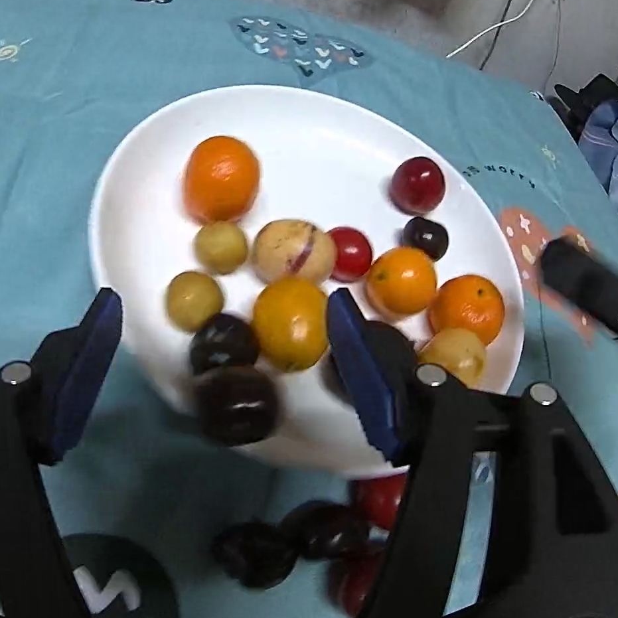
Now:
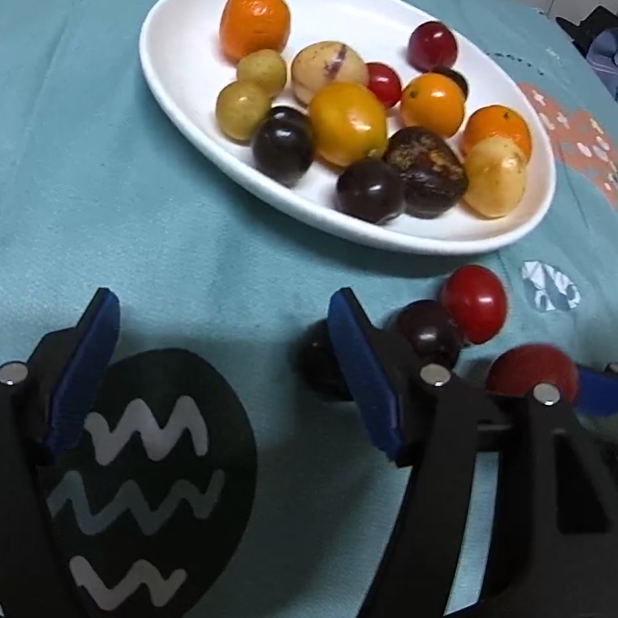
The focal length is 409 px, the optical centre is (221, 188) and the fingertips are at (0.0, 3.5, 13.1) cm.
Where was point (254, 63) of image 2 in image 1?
[213, 239]
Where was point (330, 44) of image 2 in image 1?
[299, 230]
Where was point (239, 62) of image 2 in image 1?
[200, 228]
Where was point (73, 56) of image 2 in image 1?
[29, 198]
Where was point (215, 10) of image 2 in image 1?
[182, 155]
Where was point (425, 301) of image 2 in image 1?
[341, 506]
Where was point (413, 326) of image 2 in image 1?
[324, 533]
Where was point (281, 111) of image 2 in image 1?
[221, 326]
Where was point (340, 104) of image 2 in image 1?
[292, 314]
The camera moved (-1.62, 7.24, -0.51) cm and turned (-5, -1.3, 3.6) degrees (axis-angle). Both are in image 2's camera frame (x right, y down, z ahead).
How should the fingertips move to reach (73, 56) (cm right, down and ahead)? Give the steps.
Same point in image 1: (29, 198)
Lens distortion: too large to triangulate
Depth by eye ≈ 22.3 cm
Right of the camera ≈ -8.8 cm
Down from the camera ≈ -7.9 cm
Offset = (right, down, depth) - fingertips = (-8.8, -7.9, 22.3) - (0.0, 3.5, 13.1) = (-8.8, -11.4, 9.2) cm
Between the fingers? no
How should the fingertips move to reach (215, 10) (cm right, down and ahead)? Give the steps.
Same point in image 1: (182, 155)
Lens distortion: too large to triangulate
Depth by eye ≈ 25.3 cm
Right of the camera ≈ -0.4 cm
Down from the camera ≈ -11.8 cm
Offset = (right, down, depth) - fingertips = (-0.4, -11.8, 25.3) - (0.0, 3.5, 13.1) = (-0.4, -15.3, 12.2) cm
Between the fingers? no
